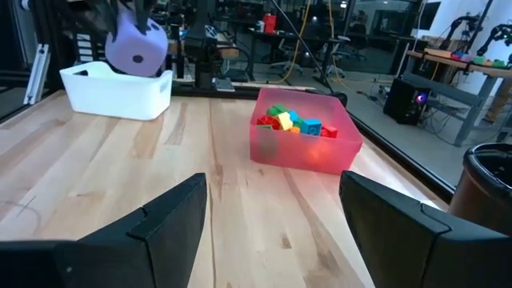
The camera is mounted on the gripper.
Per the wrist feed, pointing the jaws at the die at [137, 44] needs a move up.
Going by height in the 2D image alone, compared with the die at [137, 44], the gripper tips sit lower.
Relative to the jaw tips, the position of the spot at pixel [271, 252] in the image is lower.
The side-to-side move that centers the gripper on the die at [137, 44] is 20.0 cm to the left.
